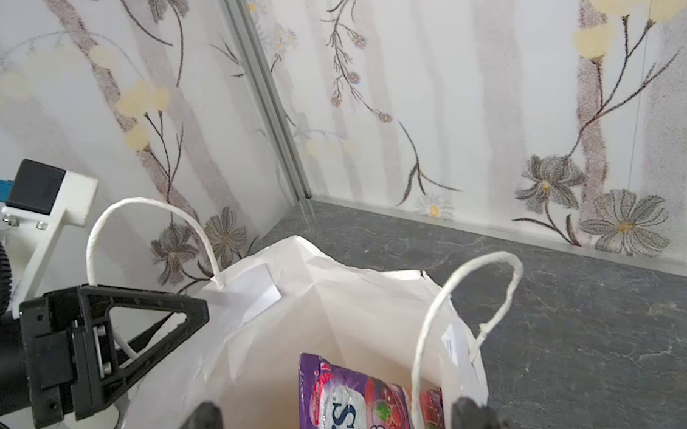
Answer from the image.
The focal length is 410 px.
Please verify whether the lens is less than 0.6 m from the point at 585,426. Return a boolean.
True
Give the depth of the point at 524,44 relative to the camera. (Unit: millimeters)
I'd estimate 526 mm.
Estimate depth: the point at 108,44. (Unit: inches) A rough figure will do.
23 in, roughly.
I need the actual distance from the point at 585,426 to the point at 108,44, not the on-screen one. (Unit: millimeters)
They're about 744 mm apart.
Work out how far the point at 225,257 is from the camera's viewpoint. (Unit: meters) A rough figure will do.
Its depth is about 0.82 m.
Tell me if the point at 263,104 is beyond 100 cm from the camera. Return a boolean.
False
